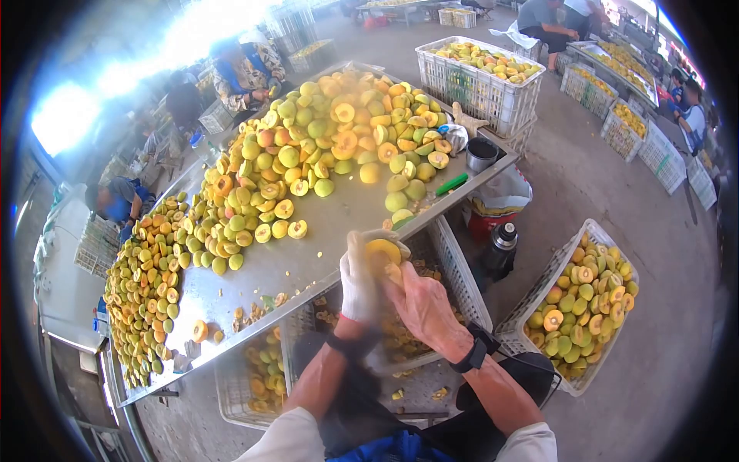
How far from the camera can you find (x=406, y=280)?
1.084ft

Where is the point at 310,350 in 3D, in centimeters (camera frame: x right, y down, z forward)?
(-13.0, 23.1, 40.9)

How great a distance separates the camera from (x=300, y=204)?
719 mm

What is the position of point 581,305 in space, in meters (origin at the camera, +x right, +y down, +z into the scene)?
(0.630, 0.223, 0.494)

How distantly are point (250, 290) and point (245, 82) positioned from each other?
4.295 ft

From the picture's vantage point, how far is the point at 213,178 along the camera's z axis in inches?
31.38

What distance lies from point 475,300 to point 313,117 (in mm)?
756

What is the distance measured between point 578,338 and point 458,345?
0.541 meters

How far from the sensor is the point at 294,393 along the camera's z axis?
1.085 ft

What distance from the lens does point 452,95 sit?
3.073 feet

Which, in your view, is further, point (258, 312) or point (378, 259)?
point (258, 312)

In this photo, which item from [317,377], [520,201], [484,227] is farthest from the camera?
[484,227]

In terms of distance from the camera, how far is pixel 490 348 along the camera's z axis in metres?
0.308

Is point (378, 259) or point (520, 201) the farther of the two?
point (520, 201)

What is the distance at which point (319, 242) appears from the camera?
642mm

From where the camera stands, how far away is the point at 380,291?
0.341 metres

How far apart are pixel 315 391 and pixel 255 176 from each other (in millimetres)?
694

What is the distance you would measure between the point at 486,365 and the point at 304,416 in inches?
12.26

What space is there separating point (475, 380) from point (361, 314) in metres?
0.200

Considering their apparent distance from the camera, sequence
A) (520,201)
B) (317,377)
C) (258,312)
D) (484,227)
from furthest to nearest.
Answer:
(484,227)
(520,201)
(258,312)
(317,377)

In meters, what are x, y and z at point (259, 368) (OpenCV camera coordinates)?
(-0.478, 0.555, 0.764)

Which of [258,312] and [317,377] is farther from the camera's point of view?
[258,312]

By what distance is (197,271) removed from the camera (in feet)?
2.291
